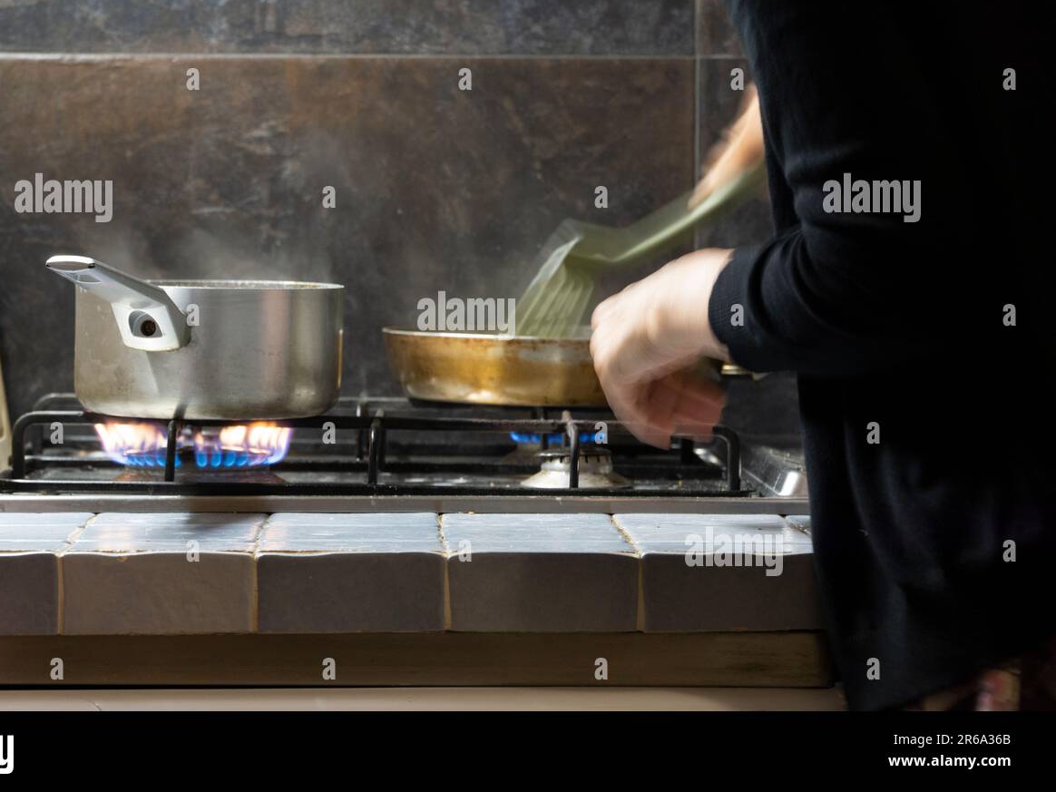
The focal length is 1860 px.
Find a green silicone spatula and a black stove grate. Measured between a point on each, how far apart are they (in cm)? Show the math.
Green silicone spatula: at (611, 251), depth ≈ 140.6 cm
Black stove grate: at (378, 453), depth ≈ 126.9 cm
Difference across the image ≈ 22.3 cm
Depth difference = 140.6 − 126.9 = 13.7 cm
Straight-line distance = √(difference across the image² + depth difference²) = √(22.3² + 13.7²) = 26.2 cm
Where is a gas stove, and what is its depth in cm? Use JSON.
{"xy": [379, 465], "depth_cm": 127.9}
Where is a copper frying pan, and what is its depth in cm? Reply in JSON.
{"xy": [497, 367], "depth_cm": 133.3}
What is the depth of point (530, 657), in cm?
114.0
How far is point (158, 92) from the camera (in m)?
1.529
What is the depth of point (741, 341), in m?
0.959
